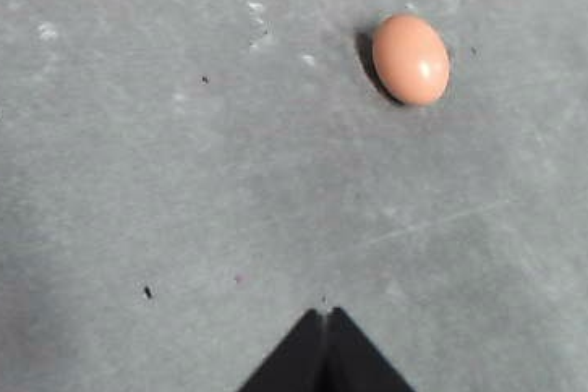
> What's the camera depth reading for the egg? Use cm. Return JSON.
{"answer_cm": 43.4}
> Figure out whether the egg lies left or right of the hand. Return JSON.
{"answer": "right"}
